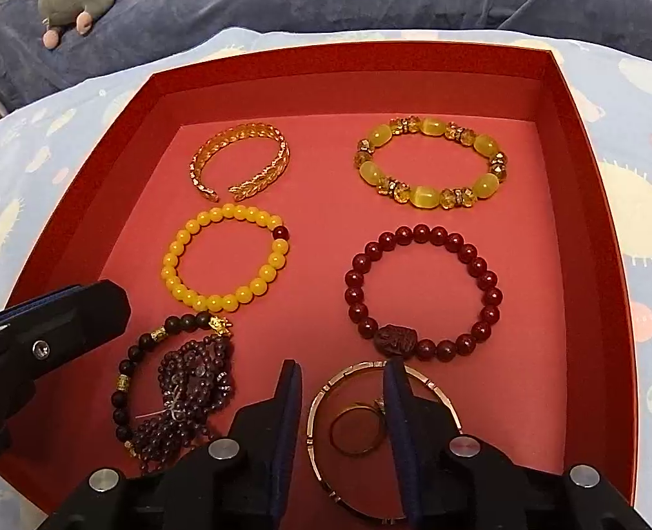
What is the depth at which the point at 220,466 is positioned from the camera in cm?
7.2

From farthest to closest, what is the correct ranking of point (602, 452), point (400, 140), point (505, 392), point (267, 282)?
point (400, 140) → point (267, 282) → point (505, 392) → point (602, 452)

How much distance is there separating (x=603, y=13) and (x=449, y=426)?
0.79m

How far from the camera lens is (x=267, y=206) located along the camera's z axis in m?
0.20

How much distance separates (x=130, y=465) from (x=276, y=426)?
106 mm

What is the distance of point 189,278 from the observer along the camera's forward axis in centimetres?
19.1

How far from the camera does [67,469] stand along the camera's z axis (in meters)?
0.15

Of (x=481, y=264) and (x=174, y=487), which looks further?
(x=481, y=264)

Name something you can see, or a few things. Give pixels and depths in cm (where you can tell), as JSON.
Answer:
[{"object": "yellow bead bracelet", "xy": [224, 267]}, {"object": "small gold ring", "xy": [356, 431]}, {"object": "gold cuff", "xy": [243, 160], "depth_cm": 22.9}, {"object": "amber bracelet", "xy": [430, 164]}, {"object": "red tray", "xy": [591, 202], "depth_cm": 12.3}, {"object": "purple bead strand", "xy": [191, 389]}]

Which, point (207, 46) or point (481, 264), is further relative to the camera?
point (207, 46)

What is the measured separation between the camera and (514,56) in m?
0.17

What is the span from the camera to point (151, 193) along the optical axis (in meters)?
0.23

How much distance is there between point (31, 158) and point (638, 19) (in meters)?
0.95

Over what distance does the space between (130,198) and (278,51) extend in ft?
0.41

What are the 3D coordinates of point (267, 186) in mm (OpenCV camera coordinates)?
(-32, -42, 213)

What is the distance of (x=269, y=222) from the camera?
0.19 metres

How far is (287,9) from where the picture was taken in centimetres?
63.6

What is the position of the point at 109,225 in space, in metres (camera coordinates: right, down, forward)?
(-0.128, -0.024, 0.211)
